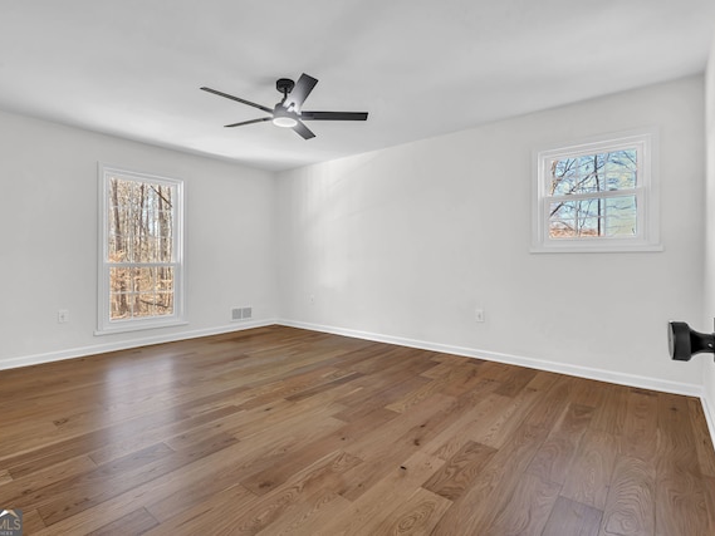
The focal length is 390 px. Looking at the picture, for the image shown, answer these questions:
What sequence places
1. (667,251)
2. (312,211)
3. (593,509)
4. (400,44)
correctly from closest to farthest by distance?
(593,509) → (400,44) → (667,251) → (312,211)

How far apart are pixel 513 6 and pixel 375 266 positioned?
3122 mm

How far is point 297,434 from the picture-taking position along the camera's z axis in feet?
7.44

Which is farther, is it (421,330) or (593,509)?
(421,330)

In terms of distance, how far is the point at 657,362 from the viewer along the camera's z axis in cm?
311

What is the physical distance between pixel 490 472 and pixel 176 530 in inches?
55.8

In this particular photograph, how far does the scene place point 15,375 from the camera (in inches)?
130

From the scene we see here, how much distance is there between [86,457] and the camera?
1.96m

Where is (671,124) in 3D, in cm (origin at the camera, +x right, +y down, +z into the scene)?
(242, -111, 307)

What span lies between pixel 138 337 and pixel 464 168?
4.17 m

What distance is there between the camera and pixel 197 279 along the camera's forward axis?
5.10 m

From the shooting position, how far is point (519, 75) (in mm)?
2962

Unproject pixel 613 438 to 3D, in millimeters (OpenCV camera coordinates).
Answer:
(1473, 983, 2280)

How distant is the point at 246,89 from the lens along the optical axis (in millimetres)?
3118

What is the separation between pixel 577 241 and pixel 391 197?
2.05 metres

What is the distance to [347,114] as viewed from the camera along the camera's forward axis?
291cm

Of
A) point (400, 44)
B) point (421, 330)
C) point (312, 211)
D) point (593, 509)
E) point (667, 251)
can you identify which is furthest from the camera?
point (312, 211)

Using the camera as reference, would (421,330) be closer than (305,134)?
No

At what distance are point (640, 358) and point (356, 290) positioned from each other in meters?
3.00

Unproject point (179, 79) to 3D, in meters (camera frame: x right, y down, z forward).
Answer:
(-1.38, -1.45, 2.93)

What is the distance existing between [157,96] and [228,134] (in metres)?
1.04

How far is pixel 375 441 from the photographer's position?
2.21 m

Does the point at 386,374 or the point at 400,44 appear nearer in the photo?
the point at 400,44
